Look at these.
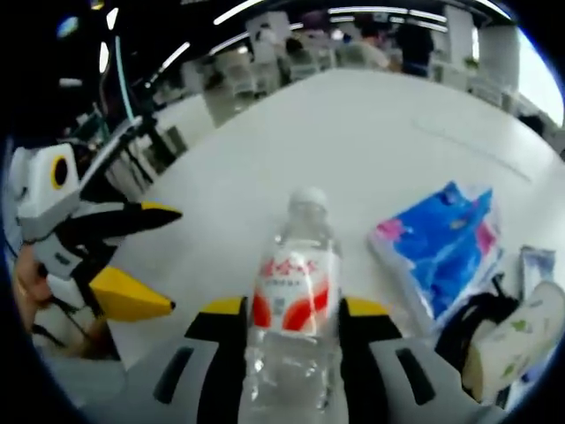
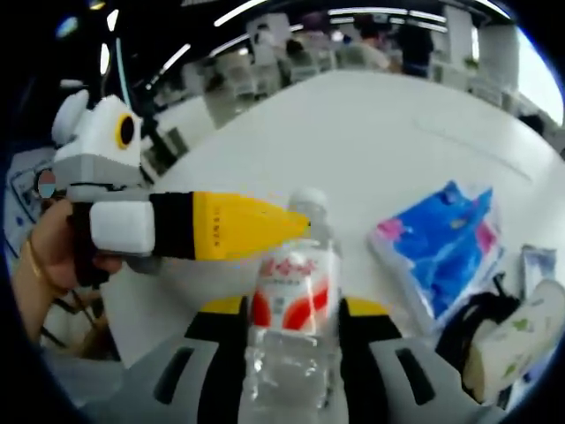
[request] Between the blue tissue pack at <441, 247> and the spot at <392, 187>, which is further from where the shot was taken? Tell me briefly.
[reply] The spot at <392, 187> is the farther one.
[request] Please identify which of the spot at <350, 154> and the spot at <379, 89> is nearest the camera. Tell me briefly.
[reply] The spot at <350, 154> is the nearer one.
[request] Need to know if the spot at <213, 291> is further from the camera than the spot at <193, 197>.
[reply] yes
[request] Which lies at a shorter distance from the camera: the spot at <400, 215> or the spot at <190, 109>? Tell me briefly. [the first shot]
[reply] That's the spot at <400, 215>.
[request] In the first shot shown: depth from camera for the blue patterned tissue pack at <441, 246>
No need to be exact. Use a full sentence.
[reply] The blue patterned tissue pack at <441, 246> sits about 11 centimetres away.
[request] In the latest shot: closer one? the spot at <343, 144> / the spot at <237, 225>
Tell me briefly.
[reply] The spot at <237, 225>, it seems.
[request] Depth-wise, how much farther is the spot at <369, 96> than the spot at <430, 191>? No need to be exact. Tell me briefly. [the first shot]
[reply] My estimate is 21 centimetres.
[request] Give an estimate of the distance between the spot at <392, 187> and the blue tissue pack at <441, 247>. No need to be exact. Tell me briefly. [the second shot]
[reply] Estimated: 10 centimetres.
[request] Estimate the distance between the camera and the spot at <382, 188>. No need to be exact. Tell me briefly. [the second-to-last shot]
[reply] Around 19 centimetres.
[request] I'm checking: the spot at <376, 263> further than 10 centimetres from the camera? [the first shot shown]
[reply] yes
